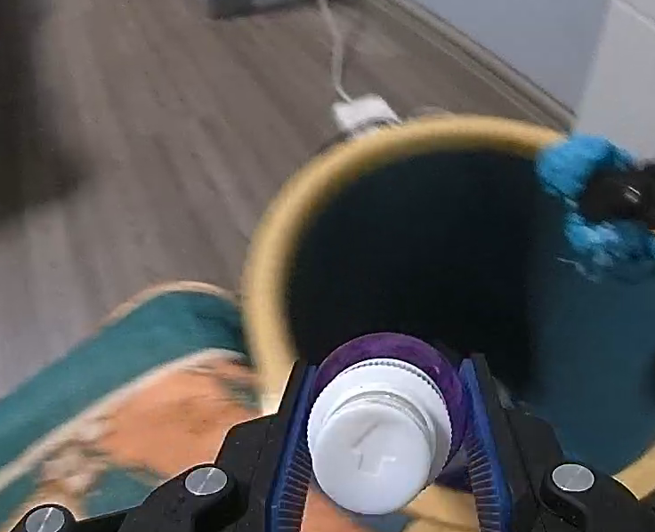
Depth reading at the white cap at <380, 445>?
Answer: 0.089 m.
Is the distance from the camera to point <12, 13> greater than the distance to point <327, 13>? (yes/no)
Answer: Yes.
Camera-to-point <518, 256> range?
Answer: Maybe 0.404 m.
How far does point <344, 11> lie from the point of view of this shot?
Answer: That's 1.006 m.
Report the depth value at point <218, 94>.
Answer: 0.836 m.
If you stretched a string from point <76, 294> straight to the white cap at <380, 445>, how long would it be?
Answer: I get 0.601 m.
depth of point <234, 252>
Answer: I'd estimate 0.635 m.
